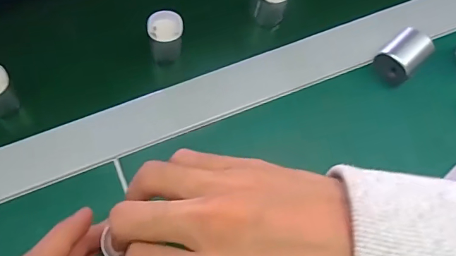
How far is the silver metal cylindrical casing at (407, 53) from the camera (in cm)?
34.7
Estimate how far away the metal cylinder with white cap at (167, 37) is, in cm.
37.0
